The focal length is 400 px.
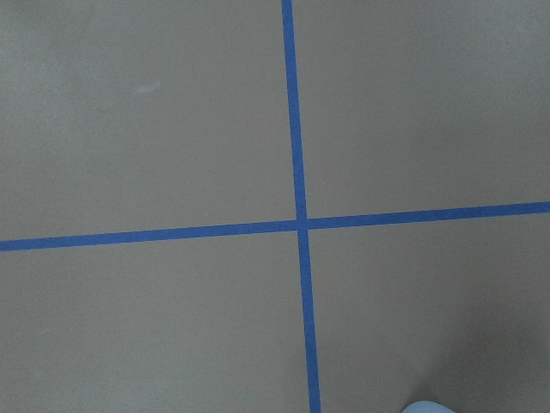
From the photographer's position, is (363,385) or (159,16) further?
(159,16)

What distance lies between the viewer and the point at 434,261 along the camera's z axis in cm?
37.1

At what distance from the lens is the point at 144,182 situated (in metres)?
0.39

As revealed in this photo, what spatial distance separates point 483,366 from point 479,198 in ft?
0.51

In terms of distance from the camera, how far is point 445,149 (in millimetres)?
376

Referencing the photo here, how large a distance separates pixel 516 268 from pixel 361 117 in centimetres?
20.0

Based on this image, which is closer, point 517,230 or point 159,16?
point 517,230

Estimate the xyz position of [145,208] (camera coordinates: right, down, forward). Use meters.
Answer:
(-0.125, 0.000, 0.386)

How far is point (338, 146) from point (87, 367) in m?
0.32

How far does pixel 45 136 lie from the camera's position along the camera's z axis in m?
0.39

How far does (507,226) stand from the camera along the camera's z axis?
36.9 centimetres

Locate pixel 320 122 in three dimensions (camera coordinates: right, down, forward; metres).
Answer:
(0.043, -0.082, 0.382)

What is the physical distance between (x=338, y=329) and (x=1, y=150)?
37.3 cm

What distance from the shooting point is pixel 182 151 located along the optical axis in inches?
15.24

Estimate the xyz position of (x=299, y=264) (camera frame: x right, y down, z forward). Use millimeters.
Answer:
(23, 53, 377)

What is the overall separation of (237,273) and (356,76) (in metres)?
0.22

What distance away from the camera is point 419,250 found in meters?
0.37

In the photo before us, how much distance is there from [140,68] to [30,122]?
12.2 cm

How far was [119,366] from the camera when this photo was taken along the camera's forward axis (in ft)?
1.25

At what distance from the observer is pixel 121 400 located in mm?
379
